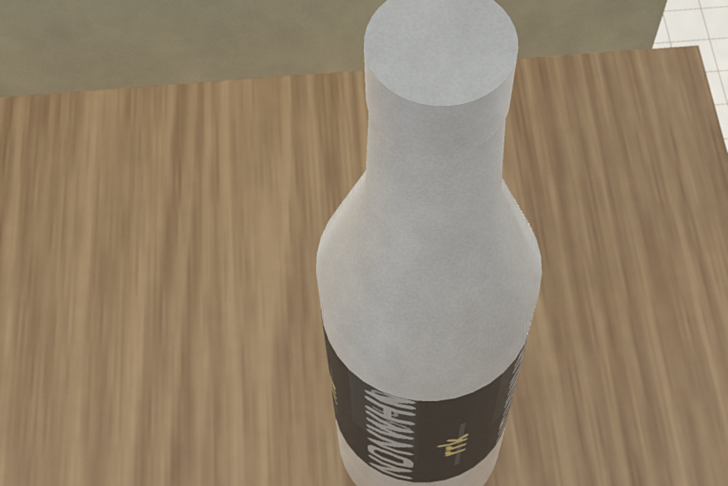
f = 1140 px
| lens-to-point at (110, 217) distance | 473 millimetres. |
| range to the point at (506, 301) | 285 millimetres. |
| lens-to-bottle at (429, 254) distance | 264 millimetres. |
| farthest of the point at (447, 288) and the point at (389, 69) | The point at (447, 288). |
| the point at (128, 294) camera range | 456 millimetres. |
